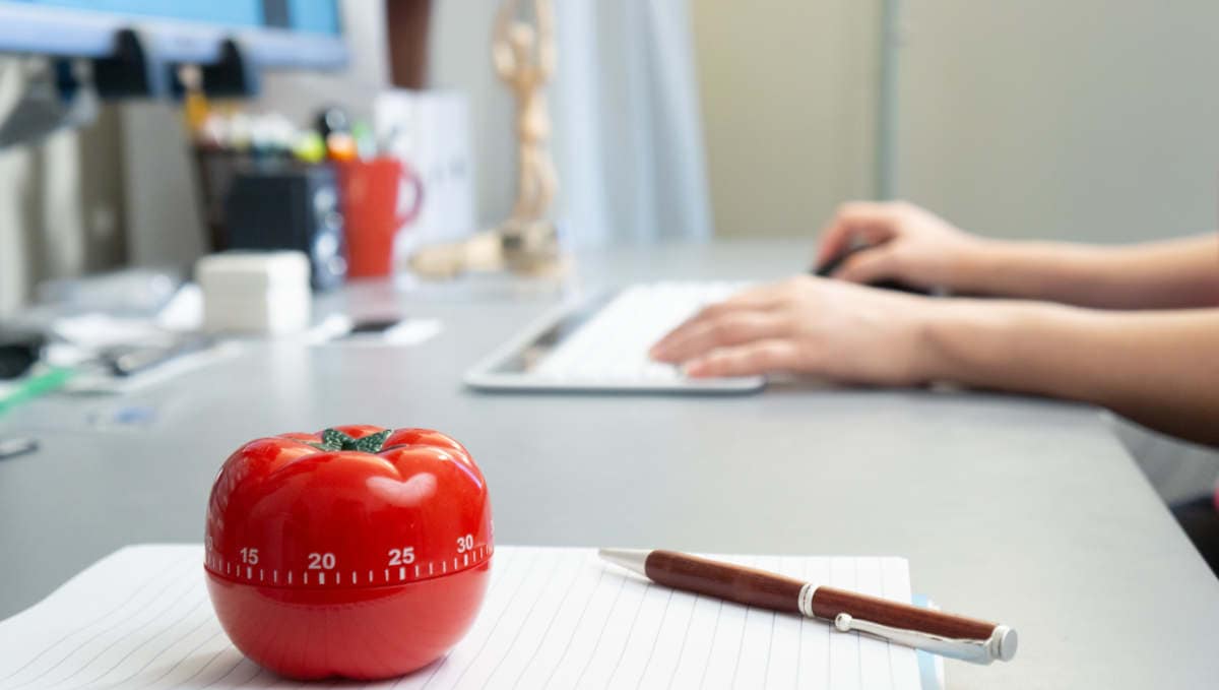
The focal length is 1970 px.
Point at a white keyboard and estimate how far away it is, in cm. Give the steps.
Position in the image: (607, 343)
Edges: (465, 376), (744, 286)
Size in the image = sqrt((744 - 465)^2 + (376 - 286)^2) = 293 px
True size ≈ 15.1 cm
Distance = focal length * true size / size in the image = 1970 * 15.1 / 293 = 101.5 cm
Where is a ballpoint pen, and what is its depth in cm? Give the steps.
Position in the image: (823, 604)
Edges: (599, 553), (1013, 651)
Size in the image = sqrt((1013 - 599)^2 + (651 - 553)^2) = 425 px
True size ≈ 11.8 cm
Distance = focal length * true size / size in the image = 1970 * 11.8 / 425 = 54.7 cm
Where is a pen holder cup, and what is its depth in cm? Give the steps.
Position in the image: (376, 211)
Edges: (366, 276), (384, 158)
Size in the image = sqrt((384 - 366)^2 + (276 - 158)^2) = 119 px
True size ≈ 8.7 cm
Distance = focal length * true size / size in the image = 1970 * 8.7 / 119 = 144.0 cm
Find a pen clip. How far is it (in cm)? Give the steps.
Position in the image: (938, 641)
Edges: (834, 624), (1014, 651)
Size in the image = sqrt((1014 - 834)^2 + (651 - 624)^2) = 182 px
True size ≈ 4.7 cm
Distance = focal length * true size / size in the image = 1970 * 4.7 / 182 = 50.9 cm
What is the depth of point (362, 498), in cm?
50.2
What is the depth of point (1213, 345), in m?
0.860
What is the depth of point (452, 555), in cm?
51.5
